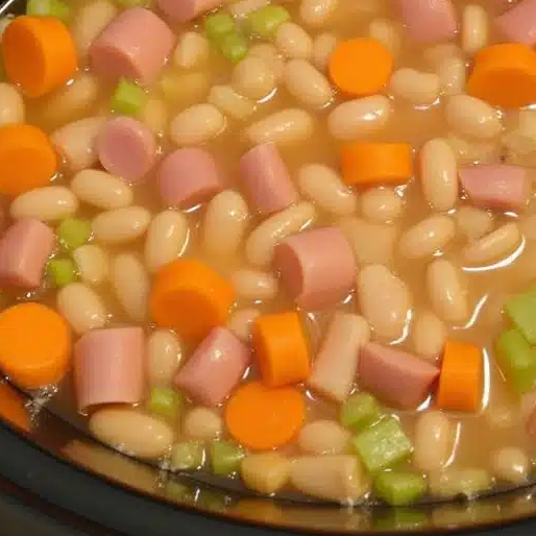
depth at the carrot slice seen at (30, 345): 53.1cm.
